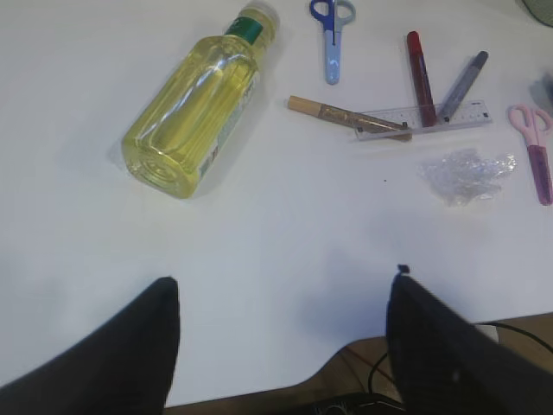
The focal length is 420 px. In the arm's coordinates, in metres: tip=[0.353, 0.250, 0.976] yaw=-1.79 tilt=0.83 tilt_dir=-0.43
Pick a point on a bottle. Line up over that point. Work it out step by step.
Bottle: at (179, 134)
Going straight down, the gripper lands at: (214, 358)
Gap right in the picture: about -0.043 m
Gap up in the picture: about 0.151 m
Picture right, in the arm's axes = (cos(yaw), sin(yaw)) = (cos(-1.79), sin(-1.79)) = (-0.217, -0.976)
Picture up, in the arm's axes = (-sin(yaw), cos(yaw)) = (0.976, -0.217)
Move = gap right * picture right + gap up * picture up = -0.043 * (-0.217, -0.976) + 0.151 * (0.976, -0.217) = (0.157, 0.009) m
New position = tip + move = (0.353, 0.250) + (0.157, 0.009) = (0.510, 0.259) m
Distance to move = sqrt(0.157^2 + 0.009^2) = 0.157 m
Lined up to begin with (within 0.02 m)? 0.157 >= 0.02, so no
